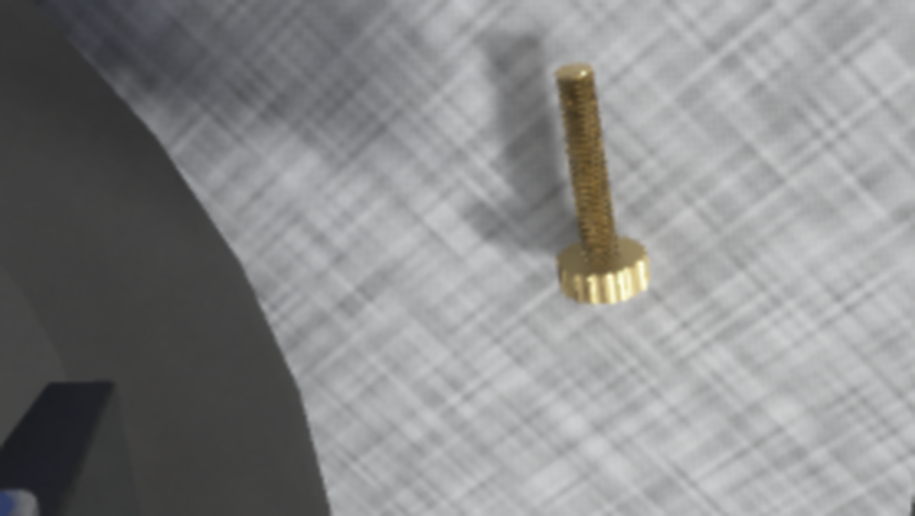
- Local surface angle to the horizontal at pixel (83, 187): 24 degrees
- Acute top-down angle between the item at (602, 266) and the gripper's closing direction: 81 degrees
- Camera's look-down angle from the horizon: 60 degrees
